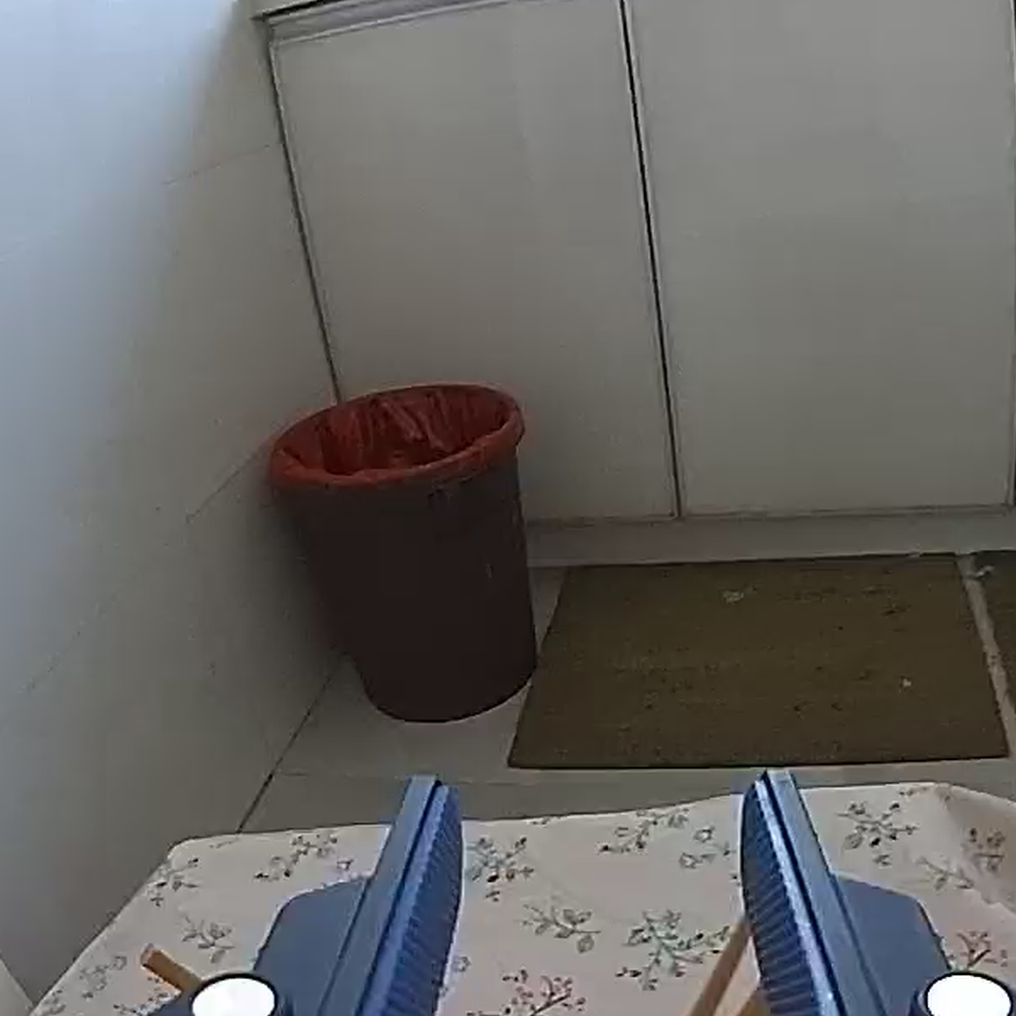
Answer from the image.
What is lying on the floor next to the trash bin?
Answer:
A flat brown mat is on the floor next to the bin.
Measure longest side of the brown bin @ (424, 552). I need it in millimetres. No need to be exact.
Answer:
About 374 millimeters.
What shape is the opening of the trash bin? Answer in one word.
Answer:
Round
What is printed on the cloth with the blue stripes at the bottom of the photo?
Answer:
The cloth has a plant print, not blue stripes.
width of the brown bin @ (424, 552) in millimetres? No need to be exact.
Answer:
About 235 millimeters.
